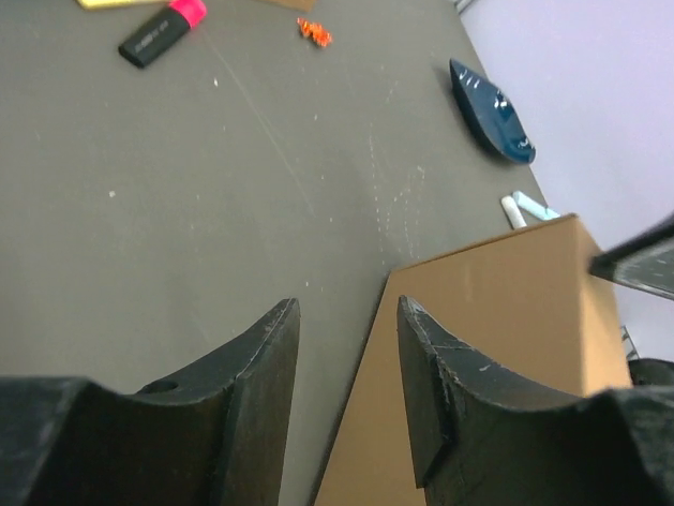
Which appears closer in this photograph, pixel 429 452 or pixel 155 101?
pixel 429 452

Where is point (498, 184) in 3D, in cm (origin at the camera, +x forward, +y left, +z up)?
(65.9, -25.7, 10.8)

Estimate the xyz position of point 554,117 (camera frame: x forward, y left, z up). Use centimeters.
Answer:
(76.3, -40.4, 25.2)

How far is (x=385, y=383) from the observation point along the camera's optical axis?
1.097ft

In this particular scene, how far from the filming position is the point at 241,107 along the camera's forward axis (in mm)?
406

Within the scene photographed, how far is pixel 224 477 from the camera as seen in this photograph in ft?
0.217

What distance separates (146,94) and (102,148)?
6.8 cm

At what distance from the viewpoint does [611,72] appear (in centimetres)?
68.6

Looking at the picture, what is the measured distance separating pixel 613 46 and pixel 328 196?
605mm

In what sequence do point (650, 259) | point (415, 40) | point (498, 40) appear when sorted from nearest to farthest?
point (650, 259) < point (415, 40) < point (498, 40)

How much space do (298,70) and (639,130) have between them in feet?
1.860

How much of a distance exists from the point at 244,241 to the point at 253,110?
144mm

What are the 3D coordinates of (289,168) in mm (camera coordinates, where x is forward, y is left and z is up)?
(413, 46, 83)

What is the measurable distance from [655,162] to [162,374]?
76.1 centimetres

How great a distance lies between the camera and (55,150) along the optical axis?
0.292 m

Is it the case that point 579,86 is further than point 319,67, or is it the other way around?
point 579,86

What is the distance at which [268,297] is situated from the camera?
34.7 centimetres

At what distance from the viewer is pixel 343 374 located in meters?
0.363

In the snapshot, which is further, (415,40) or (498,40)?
(498,40)

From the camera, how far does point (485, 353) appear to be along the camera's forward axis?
0.277 meters

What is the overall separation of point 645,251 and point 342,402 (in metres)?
0.247

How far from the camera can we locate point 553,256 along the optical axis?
11.33 inches

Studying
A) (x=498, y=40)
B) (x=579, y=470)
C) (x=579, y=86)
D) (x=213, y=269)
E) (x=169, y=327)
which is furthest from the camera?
(x=498, y=40)
